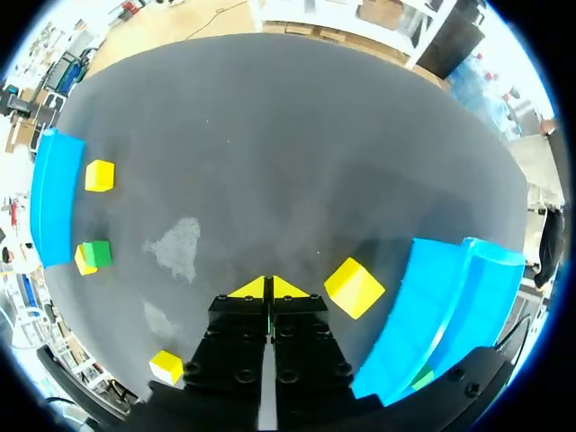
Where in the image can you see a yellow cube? column 354, row 288
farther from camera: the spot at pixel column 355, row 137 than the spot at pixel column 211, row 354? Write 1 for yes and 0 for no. 1
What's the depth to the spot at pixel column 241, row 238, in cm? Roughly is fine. Depth: 15 centimeters.
